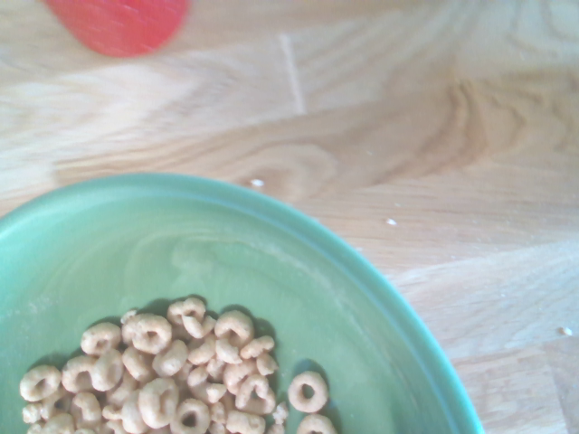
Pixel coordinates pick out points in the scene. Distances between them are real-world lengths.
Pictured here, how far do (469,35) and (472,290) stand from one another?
0.485ft

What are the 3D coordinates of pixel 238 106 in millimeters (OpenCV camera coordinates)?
(-31, -61, 318)

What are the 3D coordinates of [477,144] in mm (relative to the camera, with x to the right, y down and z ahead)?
(106, -38, 313)

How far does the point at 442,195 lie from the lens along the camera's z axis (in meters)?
0.309

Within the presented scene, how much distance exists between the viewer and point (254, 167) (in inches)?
12.27

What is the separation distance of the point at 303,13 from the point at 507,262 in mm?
185

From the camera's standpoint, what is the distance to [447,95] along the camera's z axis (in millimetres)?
318

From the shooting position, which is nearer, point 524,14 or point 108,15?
point 108,15

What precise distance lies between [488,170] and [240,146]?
141mm

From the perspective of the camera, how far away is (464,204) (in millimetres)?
308

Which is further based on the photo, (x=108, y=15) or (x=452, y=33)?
(x=452, y=33)

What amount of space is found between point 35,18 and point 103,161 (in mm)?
100

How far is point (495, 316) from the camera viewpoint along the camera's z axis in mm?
298

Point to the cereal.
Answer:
(167, 381)

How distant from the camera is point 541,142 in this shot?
31.3 cm

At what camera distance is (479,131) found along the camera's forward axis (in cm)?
31.4

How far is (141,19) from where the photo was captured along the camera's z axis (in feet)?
0.963
